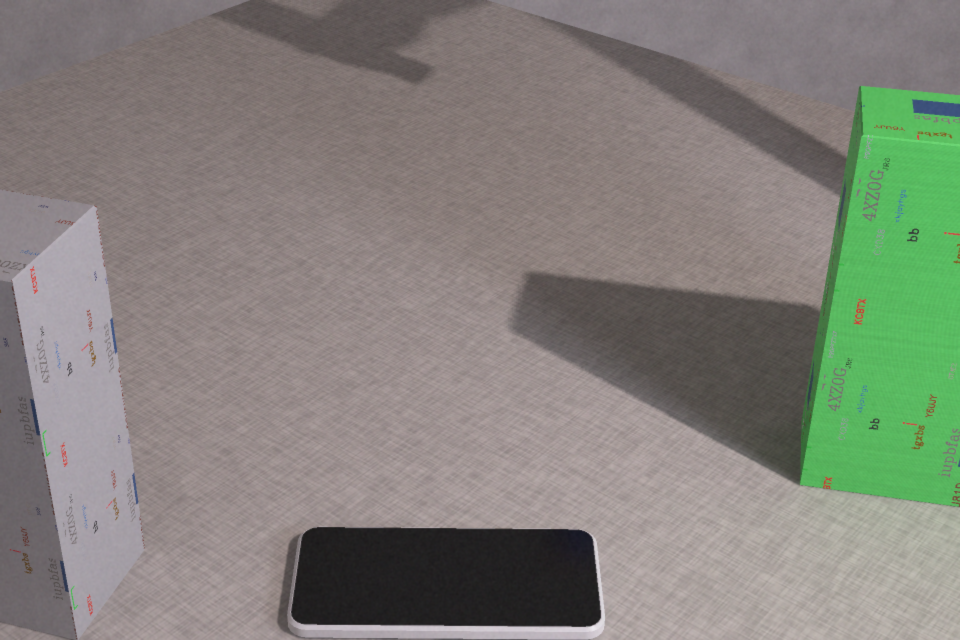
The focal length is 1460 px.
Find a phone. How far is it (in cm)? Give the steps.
Position in the image: (446, 583)
Edges: (292, 581), (601, 584)
Span in pixels = √((601 − 292)² + (584 − 581)²) = 309 px
Physical span ≈ 15.3 cm
Depth = focal length × physical span / span in pixels = 1460 × 15.3 / 309 = 72.3 cm
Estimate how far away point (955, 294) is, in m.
0.721
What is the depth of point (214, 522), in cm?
76.8
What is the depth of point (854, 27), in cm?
310.0
